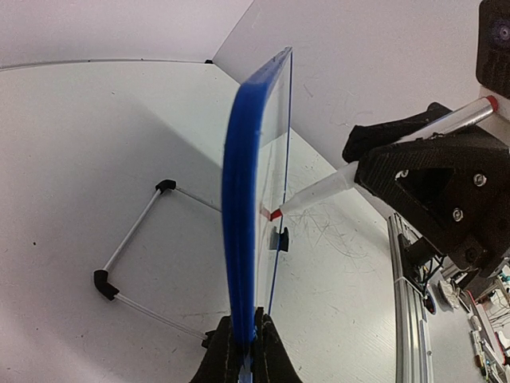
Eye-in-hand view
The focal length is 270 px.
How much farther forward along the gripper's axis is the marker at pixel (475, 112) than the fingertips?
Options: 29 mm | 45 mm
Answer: 45 mm
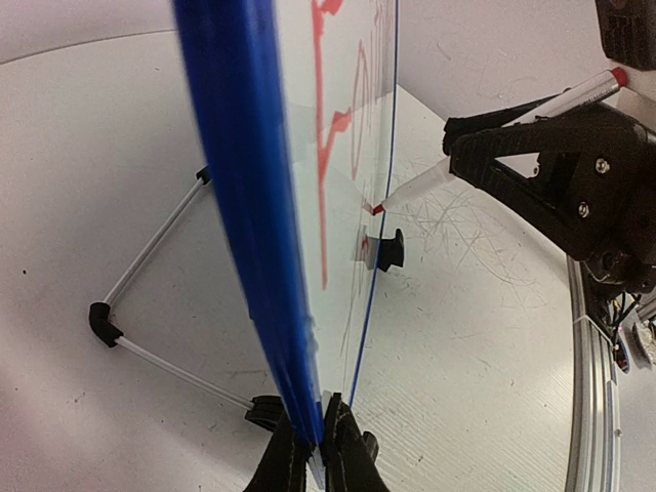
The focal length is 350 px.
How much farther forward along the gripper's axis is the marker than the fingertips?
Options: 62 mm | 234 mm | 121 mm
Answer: 62 mm
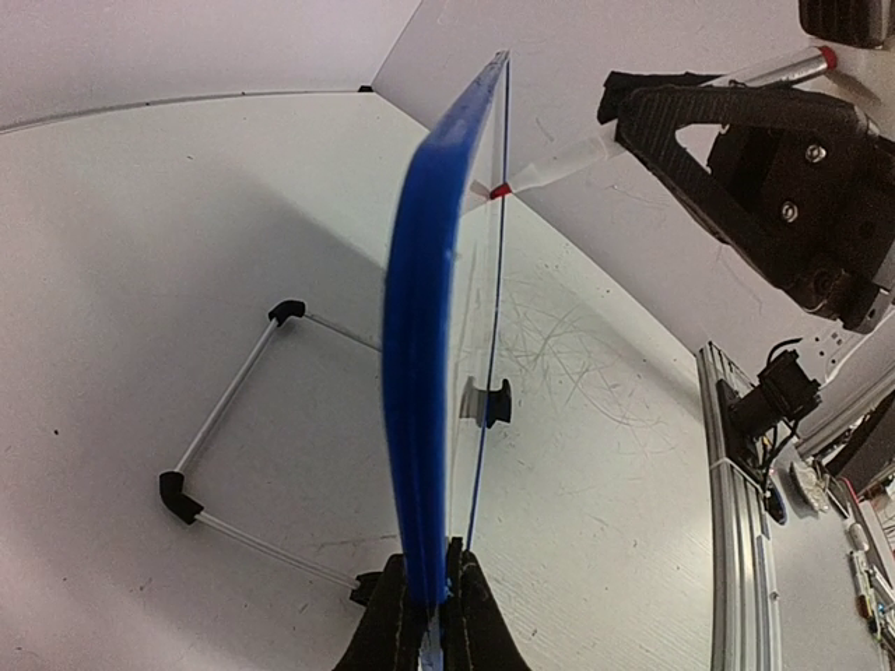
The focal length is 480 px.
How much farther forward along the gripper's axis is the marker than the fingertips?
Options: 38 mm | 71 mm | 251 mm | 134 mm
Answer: 71 mm
